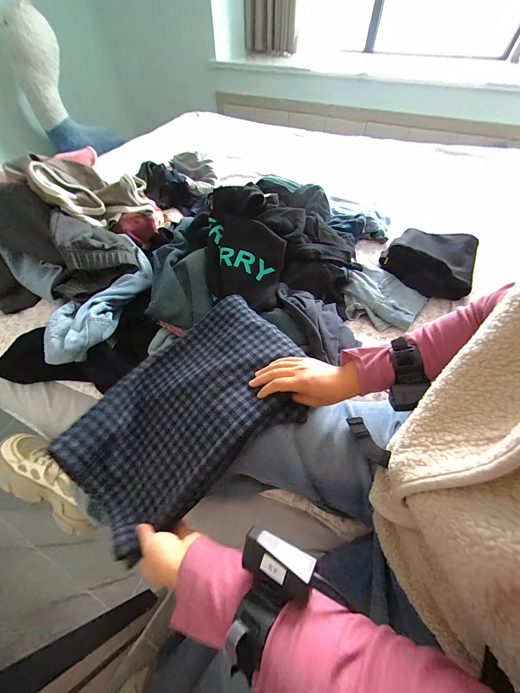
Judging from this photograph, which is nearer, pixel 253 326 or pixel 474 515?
pixel 474 515

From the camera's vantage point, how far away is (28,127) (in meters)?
1.828

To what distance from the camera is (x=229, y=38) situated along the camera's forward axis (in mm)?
1875

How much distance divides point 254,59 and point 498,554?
281.6cm

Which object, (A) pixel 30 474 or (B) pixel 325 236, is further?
(B) pixel 325 236

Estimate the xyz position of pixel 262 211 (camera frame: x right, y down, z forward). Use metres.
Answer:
(0.005, -0.335, 0.627)

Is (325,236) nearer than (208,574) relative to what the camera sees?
No

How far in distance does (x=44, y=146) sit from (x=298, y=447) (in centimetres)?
287.5

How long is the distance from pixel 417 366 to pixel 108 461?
49.5 centimetres

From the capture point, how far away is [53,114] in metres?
1.807

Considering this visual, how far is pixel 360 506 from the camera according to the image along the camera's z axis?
390mm

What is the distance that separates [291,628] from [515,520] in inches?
7.71

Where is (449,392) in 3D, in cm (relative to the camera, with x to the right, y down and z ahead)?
(17.9, 4.3, 23.8)

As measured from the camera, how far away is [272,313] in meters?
0.576

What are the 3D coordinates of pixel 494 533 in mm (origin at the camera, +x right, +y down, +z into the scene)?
(139, 111, 150)

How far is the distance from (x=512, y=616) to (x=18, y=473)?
709mm

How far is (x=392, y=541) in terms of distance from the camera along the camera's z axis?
325 millimetres

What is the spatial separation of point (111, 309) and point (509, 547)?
0.696m

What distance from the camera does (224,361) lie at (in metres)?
0.441

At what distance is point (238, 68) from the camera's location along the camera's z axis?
6.472 feet

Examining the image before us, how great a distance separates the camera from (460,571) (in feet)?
0.568

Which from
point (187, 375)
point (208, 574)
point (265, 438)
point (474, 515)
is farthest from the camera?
point (187, 375)

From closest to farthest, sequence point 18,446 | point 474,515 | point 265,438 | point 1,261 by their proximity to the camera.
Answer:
point 474,515 → point 265,438 → point 18,446 → point 1,261
